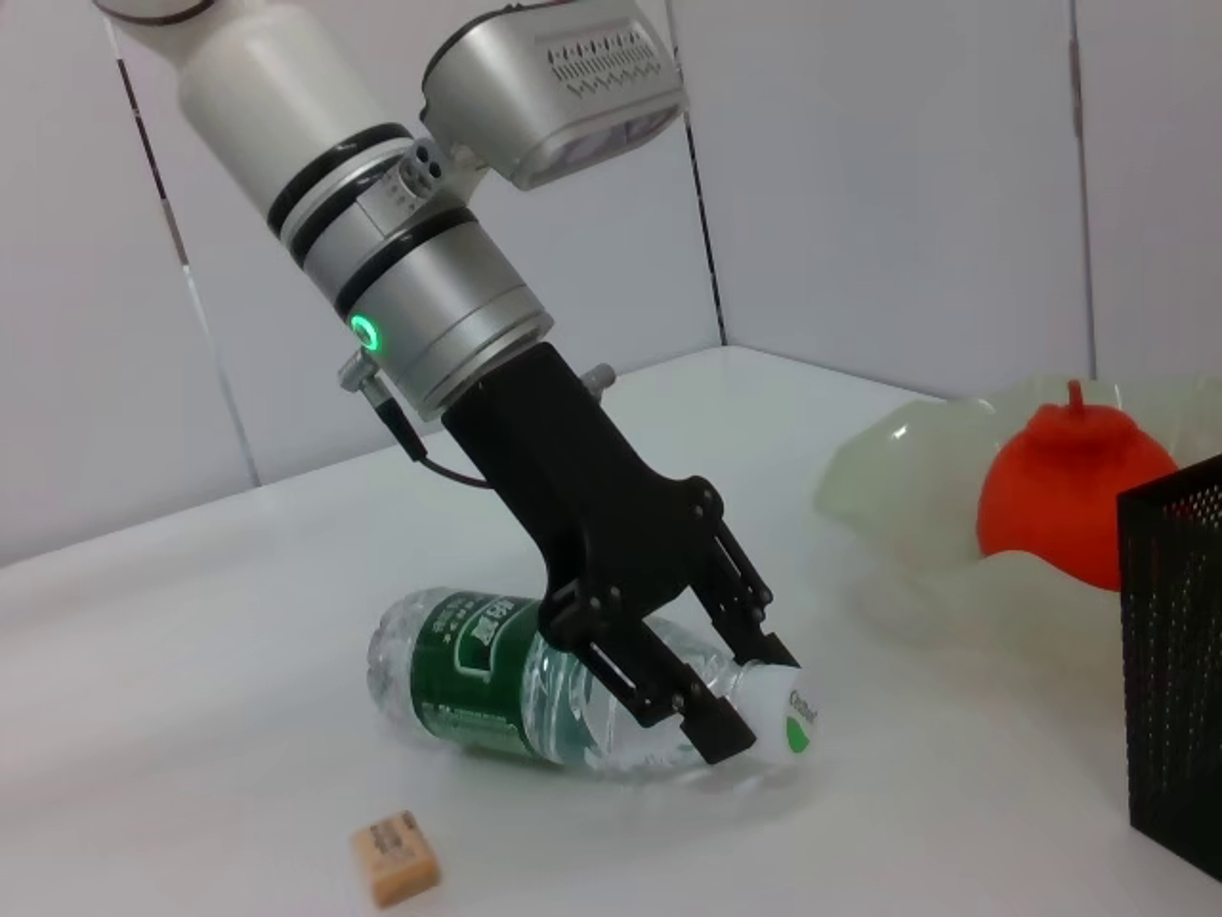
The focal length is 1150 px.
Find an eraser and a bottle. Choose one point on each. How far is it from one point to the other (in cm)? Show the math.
Eraser: at (394, 854), depth ≈ 39.4 cm
Bottle: at (503, 671), depth ≈ 42.3 cm
Offset across the image ≈ 6.5 cm
Depth offset = 42.3 - 39.4 = 2.9 cm
Distance = √(offset across the image² + depth offset²) = √(6.5² + 2.9²) = 7.1 cm
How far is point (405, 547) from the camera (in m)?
0.69
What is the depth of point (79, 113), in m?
0.77
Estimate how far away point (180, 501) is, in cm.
86.3
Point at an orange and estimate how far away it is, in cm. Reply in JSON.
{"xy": [1072, 486], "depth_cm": 48.1}
